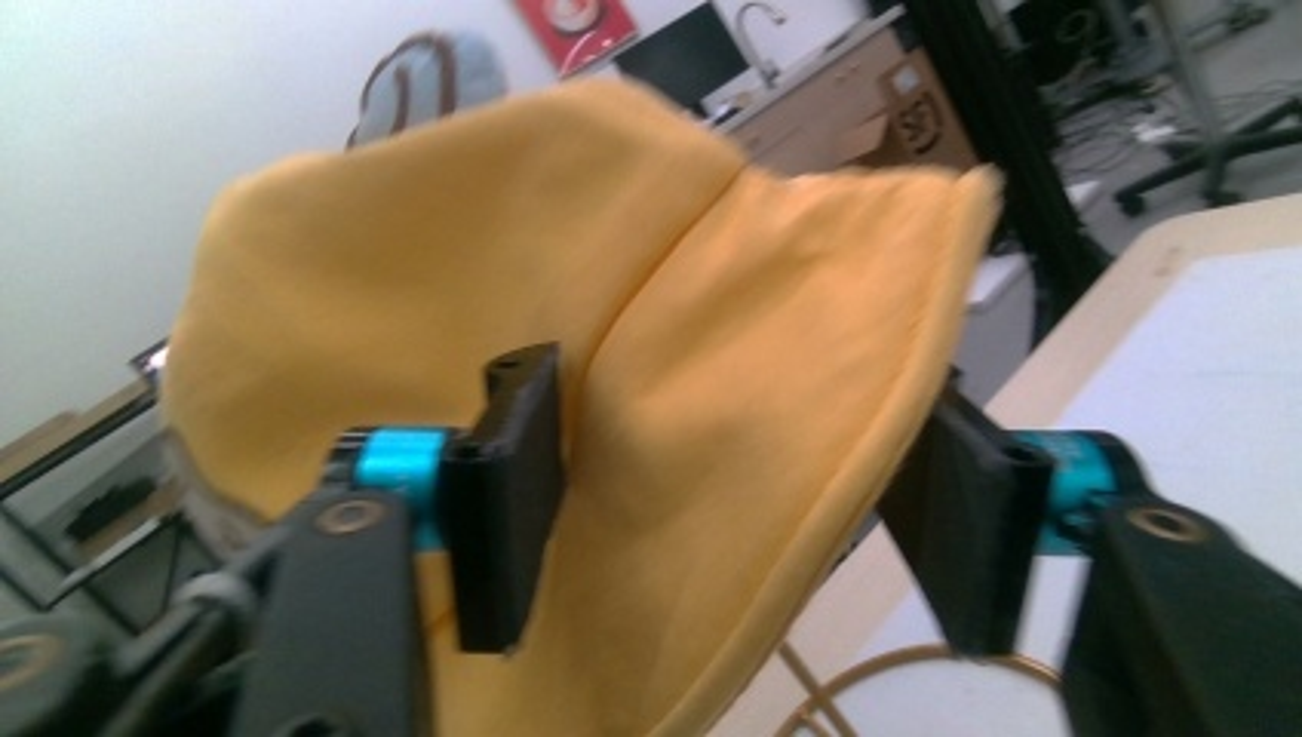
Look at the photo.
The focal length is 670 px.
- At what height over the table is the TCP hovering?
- about 8.1 inches
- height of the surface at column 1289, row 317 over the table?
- about 0.0 inches
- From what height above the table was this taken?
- about 9.6 inches
